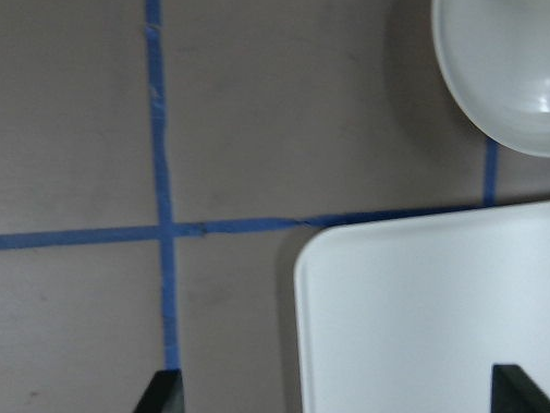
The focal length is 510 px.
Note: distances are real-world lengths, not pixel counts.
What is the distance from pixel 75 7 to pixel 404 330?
1.043 ft

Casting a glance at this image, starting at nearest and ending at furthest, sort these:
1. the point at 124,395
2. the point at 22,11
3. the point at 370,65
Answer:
1. the point at 22,11
2. the point at 370,65
3. the point at 124,395

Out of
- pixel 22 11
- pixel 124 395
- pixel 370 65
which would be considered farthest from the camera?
pixel 124 395

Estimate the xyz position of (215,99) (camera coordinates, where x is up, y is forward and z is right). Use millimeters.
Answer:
(70, 334, -39)

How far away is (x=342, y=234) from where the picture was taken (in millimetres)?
363

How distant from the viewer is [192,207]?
1.134 feet

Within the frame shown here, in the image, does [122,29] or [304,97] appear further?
[304,97]

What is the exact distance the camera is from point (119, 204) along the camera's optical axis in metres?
0.339

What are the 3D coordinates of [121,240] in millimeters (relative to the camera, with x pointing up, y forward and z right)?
(-22, 343, -102)

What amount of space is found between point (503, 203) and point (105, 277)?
29.4 cm

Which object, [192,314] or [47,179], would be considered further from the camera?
[192,314]

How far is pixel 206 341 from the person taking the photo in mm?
366

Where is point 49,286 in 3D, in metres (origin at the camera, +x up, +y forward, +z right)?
(-0.053, 0.343, -0.149)

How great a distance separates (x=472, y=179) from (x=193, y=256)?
21.1 cm

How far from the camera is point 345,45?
0.338 metres

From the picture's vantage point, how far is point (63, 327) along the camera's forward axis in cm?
35.0

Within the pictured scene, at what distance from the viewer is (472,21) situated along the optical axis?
34.0 centimetres

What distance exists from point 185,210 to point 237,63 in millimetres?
104

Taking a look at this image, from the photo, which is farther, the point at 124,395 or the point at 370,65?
the point at 124,395

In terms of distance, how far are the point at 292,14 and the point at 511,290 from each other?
26.6 centimetres

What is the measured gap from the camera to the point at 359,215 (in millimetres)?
364

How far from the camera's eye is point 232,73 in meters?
0.332

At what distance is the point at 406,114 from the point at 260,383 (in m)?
0.223
